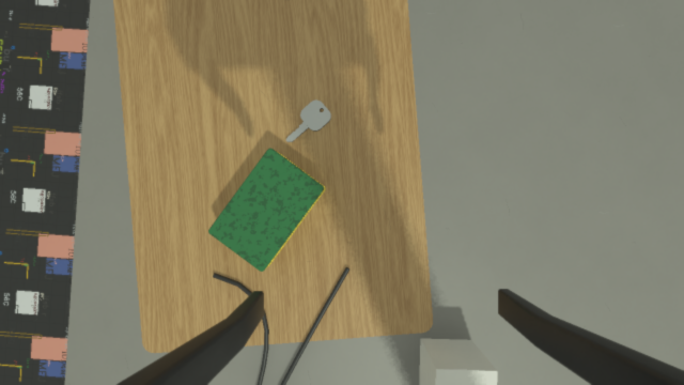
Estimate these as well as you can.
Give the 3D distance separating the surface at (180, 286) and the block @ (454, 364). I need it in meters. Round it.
0.24
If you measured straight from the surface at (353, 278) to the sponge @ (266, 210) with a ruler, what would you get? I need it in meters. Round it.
0.10
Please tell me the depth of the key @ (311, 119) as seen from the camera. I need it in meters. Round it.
0.26
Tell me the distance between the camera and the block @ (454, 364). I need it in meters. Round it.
0.23
